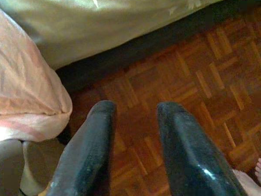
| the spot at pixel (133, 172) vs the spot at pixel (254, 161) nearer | the spot at pixel (133, 172) |
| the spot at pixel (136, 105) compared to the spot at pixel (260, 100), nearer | the spot at pixel (136, 105) |
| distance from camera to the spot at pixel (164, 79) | 29.5 inches |
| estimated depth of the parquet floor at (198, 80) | 31.5 inches |
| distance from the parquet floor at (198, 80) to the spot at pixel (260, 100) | 15.1 inches |
